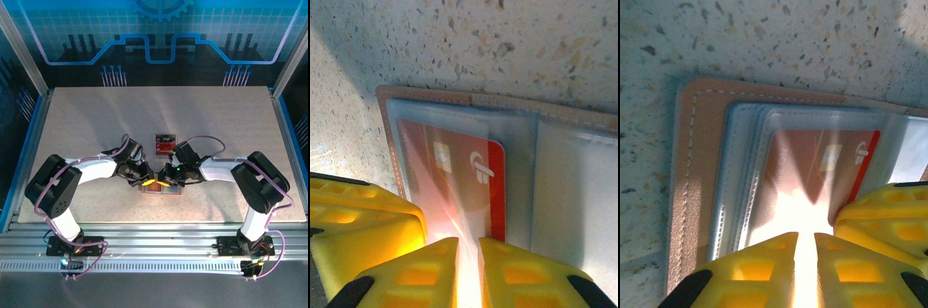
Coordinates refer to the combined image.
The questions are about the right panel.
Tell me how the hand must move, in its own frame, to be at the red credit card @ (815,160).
0.003 meters right, 0.030 meters up, 0.012 meters forward

